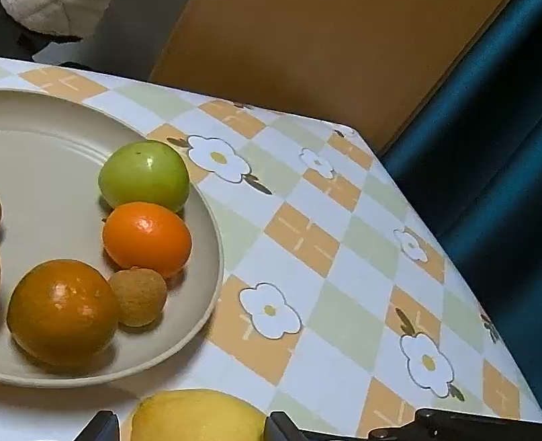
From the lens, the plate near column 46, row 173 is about 27 cm away.
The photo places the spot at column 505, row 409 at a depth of 37 cm.
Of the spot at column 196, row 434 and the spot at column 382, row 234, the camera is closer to the spot at column 196, row 434.
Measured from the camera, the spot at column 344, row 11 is 56 cm away.
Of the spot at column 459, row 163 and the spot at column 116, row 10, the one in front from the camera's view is the spot at column 459, row 163.
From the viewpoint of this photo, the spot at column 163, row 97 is 42 cm away.
